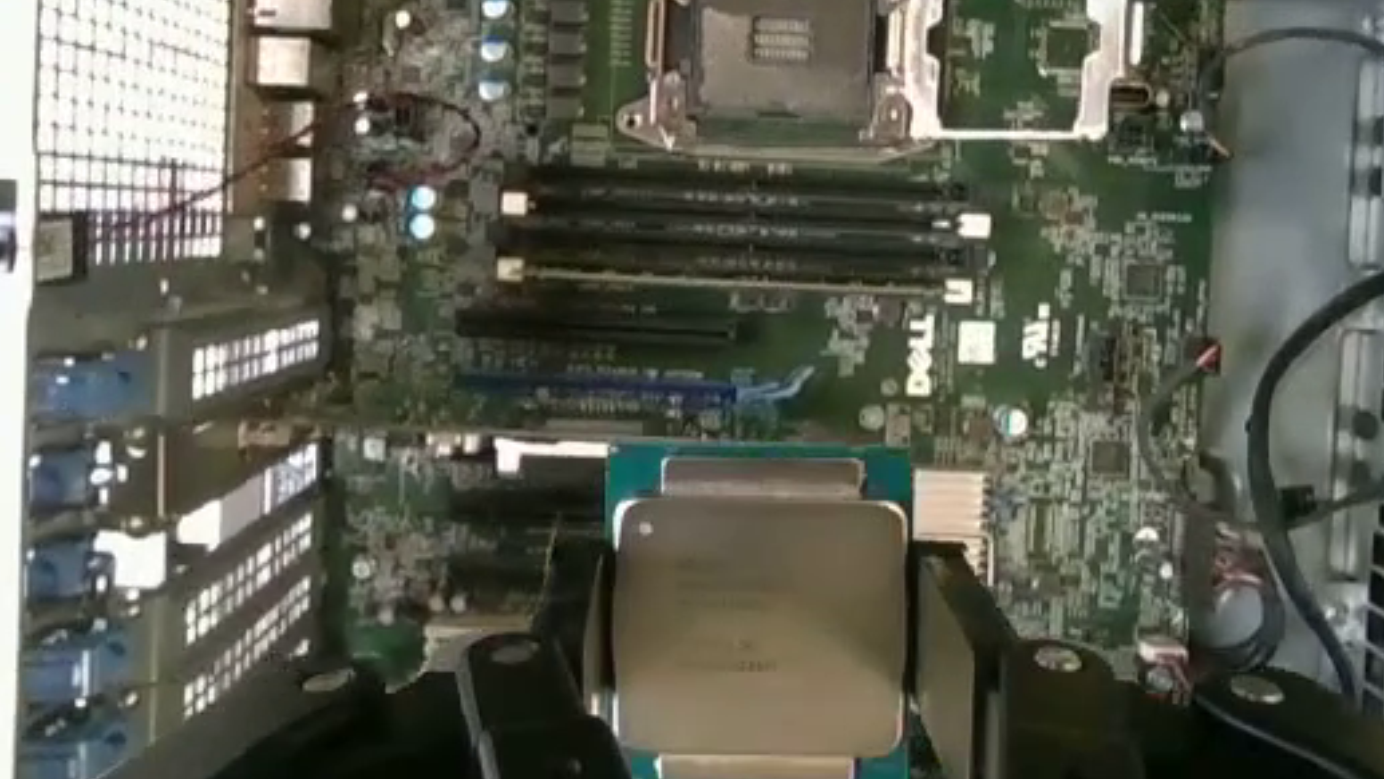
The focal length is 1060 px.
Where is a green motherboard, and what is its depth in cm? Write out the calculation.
Location: (772, 108)
Edges: (341, 212), (1205, 212)
Size in pixels = 1205 - 341 = 864 px
True size ≈ 27.8 cm
Depth = focal length × true size / size in pixels = 1060 × 27.8 / 864 = 34.1 cm
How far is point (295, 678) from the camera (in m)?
0.10
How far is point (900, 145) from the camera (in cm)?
34.0
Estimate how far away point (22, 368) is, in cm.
19.7
